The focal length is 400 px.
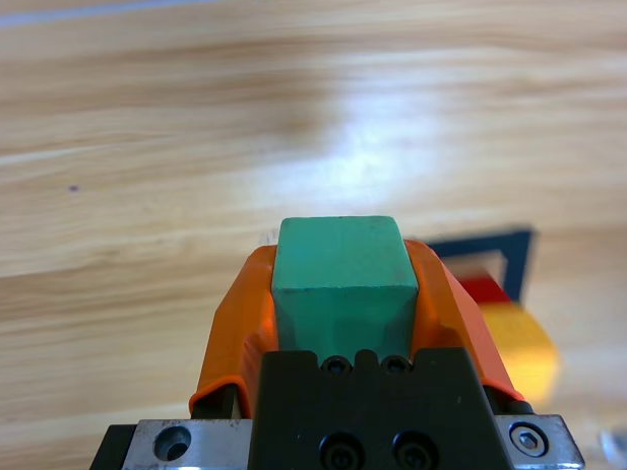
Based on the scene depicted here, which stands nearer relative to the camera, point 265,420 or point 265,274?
point 265,420

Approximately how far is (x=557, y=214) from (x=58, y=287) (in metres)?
0.342

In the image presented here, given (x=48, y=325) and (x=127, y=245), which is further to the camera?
(x=48, y=325)

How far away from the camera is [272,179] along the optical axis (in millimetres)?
243

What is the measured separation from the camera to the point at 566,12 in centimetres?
20.9

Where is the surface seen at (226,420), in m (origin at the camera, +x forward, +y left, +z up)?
(0.078, 0.017, -0.036)

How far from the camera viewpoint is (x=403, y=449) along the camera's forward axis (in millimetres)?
65

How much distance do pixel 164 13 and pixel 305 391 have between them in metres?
0.201

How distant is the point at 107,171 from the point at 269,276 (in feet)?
0.547

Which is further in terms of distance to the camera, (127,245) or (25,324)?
(25,324)

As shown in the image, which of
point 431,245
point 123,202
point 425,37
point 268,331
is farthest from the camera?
point 431,245

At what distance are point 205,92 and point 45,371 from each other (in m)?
0.249

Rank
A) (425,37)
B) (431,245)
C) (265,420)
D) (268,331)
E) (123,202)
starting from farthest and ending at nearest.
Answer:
(431,245) → (123,202) → (425,37) → (268,331) → (265,420)

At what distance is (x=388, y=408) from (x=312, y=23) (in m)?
0.195

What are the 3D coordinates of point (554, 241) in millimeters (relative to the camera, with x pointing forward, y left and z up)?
(278, -169, -4)

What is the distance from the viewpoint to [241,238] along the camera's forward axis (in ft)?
0.856

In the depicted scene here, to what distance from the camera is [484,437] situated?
0.210ft

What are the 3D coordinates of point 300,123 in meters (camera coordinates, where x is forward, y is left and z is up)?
(0.228, 0.007, 0.064)

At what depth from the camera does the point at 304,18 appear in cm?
20.3

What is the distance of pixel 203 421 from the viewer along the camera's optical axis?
0.078 m

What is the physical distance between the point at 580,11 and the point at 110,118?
26.0cm

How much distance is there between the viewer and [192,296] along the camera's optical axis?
28.0 centimetres

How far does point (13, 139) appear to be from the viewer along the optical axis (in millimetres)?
222
